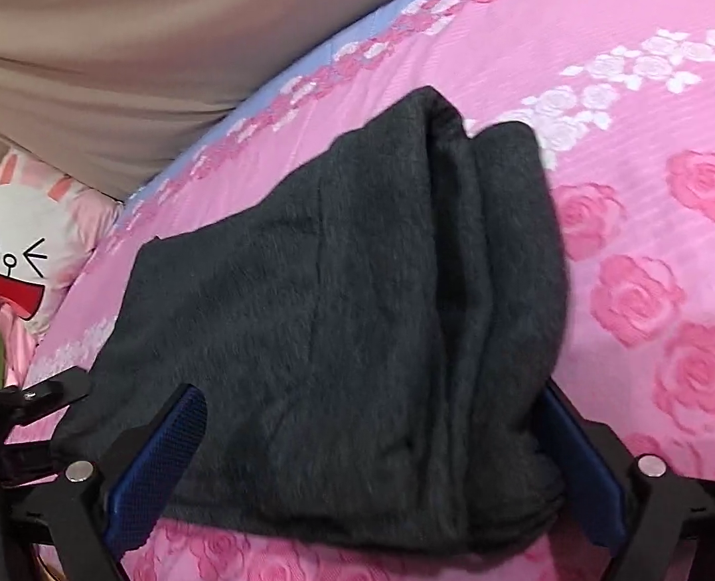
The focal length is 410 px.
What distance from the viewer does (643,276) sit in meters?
0.11

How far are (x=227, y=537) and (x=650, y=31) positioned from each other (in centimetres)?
33.9

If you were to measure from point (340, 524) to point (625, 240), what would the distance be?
130 mm

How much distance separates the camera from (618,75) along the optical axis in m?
0.16

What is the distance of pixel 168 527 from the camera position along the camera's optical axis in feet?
0.54

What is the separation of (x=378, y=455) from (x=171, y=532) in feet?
0.47

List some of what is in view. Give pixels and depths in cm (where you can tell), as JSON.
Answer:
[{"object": "folded dark grey pants", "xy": [351, 312]}, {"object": "rabbit cushion", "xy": [15, 253], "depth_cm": 64.1}]

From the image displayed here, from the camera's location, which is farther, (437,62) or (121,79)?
(121,79)

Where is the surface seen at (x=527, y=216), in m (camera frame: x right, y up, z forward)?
(0.056, 0.024, 0.126)

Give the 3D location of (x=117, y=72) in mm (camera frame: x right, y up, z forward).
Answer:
(-378, 332, 489)

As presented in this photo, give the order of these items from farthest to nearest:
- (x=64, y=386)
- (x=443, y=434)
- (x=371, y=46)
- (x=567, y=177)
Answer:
(x=371, y=46), (x=64, y=386), (x=567, y=177), (x=443, y=434)

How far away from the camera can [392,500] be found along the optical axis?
0.295 ft

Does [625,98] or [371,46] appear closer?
[625,98]

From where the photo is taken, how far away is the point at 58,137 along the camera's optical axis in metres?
0.61

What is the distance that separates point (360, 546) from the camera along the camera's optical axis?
11.3 cm

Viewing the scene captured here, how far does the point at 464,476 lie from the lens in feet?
0.30

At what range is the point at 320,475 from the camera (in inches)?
4.07

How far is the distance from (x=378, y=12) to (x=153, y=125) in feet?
1.41
